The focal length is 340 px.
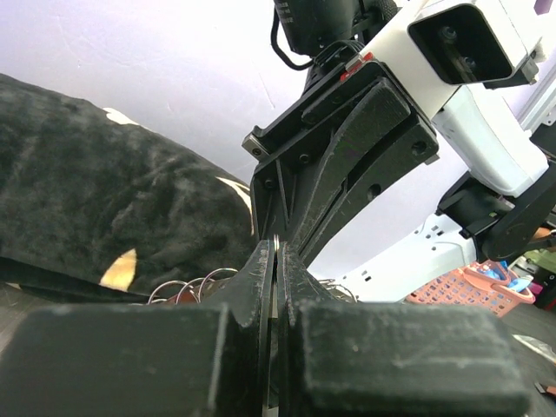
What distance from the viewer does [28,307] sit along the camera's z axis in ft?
1.372

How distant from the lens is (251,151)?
21.7cm

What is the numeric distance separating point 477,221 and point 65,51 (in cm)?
73.0

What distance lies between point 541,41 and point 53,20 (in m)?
0.735

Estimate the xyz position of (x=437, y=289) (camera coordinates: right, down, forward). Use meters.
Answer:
(0.393, 0.196, 0.835)

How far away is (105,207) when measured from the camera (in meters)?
0.392

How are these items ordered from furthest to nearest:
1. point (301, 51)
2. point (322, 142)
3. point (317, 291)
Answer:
point (301, 51)
point (322, 142)
point (317, 291)

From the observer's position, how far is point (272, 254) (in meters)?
0.126

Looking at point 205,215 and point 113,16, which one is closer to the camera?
point 205,215

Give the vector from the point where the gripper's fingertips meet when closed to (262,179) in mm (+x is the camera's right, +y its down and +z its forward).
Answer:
(-7, -36, 63)

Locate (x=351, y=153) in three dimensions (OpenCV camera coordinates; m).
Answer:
(0.037, -0.029, 0.173)

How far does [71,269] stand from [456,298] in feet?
2.690

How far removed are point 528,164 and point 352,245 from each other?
0.430 m

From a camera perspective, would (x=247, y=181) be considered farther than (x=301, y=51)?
Yes

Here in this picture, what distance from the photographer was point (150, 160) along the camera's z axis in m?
0.441

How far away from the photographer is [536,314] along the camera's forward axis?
3.710 metres

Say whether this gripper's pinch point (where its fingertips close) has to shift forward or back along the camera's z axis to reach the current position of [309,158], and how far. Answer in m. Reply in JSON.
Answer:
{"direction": "forward", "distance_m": 0.047}

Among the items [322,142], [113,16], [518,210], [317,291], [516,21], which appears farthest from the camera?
[113,16]

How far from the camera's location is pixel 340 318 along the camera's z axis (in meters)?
0.034

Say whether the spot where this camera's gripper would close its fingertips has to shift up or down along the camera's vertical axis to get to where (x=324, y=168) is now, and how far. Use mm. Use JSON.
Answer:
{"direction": "up", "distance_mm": 38}

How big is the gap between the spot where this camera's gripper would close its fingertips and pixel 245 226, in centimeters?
28.1

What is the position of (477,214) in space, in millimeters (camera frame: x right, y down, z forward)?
(234, 5, 397)

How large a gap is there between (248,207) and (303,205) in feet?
0.920

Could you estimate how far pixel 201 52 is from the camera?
2.007 feet

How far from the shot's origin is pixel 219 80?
24.77 inches

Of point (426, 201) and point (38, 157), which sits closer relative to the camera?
point (38, 157)

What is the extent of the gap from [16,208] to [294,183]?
33.2 cm
